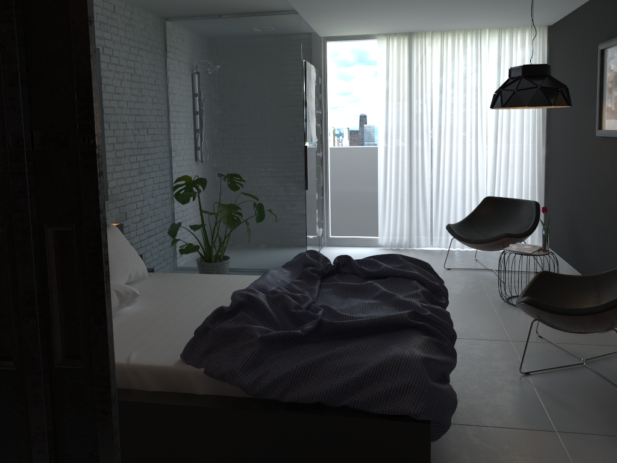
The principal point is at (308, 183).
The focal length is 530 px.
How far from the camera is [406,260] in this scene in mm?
3307

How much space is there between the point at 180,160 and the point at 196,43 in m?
1.18

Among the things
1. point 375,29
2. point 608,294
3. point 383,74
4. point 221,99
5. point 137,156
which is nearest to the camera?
point 608,294

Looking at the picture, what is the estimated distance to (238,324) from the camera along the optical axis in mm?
2404

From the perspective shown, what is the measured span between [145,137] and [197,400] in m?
3.21

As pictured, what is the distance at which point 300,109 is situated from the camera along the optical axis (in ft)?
17.0

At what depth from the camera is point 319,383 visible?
2.14 m

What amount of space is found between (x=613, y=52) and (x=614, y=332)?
204 cm

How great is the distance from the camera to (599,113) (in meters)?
4.23

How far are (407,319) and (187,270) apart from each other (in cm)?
353

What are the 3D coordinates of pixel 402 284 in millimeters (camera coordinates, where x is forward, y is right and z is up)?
(2976, 527, -560)

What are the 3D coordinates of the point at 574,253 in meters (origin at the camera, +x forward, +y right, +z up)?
(4.93, 2.46, -0.64)

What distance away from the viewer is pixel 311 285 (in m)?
3.11

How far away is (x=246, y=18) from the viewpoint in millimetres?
5169

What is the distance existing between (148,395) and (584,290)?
2725 millimetres

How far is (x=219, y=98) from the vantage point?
5305 millimetres

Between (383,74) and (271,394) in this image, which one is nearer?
(271,394)

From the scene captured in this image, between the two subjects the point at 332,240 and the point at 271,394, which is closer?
the point at 271,394

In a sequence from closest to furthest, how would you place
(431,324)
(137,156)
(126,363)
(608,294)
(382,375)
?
(382,375) → (126,363) → (431,324) → (608,294) → (137,156)

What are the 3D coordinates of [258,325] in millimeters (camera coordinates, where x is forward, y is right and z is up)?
(2440, -231, -647)

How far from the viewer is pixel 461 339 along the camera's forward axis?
11.8ft

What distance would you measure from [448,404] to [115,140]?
11.1 ft

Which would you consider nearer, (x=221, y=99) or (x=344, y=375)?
(x=344, y=375)
